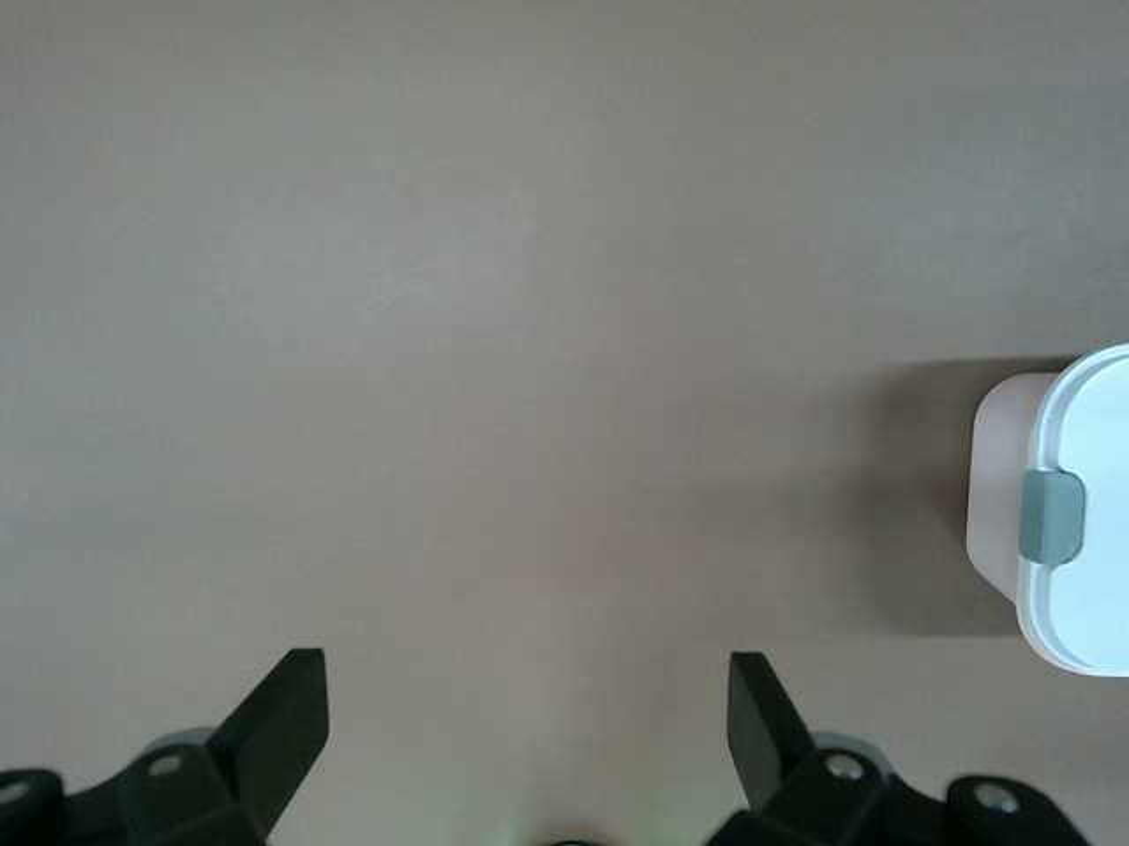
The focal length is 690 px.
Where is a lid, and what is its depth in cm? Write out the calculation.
Location: (1071, 600)
Endpoints: (1072, 365), (1072, 668)
Span in the image = 668 − 365 = 303 px
Real span ≈ 21.8 cm
Depth = focal length × real span ÷ span in the image = 690 × 21.8 ÷ 303 = 49.6 cm
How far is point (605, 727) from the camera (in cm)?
68.5
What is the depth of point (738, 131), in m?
0.59
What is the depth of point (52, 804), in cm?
9.9
